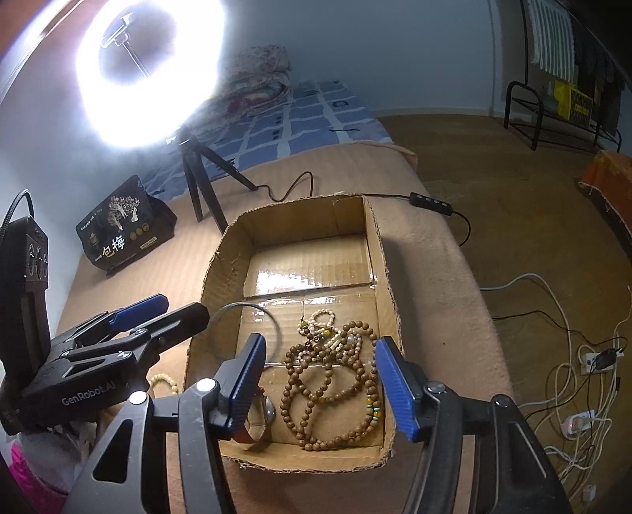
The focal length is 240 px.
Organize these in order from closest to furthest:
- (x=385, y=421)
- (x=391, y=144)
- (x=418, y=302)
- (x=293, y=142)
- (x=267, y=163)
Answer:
(x=385, y=421) < (x=418, y=302) < (x=391, y=144) < (x=267, y=163) < (x=293, y=142)

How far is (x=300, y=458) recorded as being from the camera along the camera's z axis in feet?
0.477

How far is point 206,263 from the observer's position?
13.93 inches

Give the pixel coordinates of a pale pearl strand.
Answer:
(322, 320)

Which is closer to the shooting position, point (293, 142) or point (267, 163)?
point (267, 163)

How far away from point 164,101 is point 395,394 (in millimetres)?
391

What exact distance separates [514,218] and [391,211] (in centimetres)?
71.8

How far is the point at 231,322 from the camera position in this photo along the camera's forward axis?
0.846ft

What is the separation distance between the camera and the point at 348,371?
208mm

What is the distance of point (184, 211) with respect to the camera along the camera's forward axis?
0.477 m

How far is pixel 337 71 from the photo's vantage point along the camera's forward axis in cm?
109.9

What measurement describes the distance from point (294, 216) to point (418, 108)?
64.22 inches

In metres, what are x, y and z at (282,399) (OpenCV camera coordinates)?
(-0.033, 0.115, 0.203)

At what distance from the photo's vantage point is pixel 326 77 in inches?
44.40

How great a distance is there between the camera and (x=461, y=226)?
2.325ft

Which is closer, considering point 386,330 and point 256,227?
point 386,330

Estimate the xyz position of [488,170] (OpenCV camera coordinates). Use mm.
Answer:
(793, -485, 847)

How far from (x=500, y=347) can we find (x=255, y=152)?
685mm
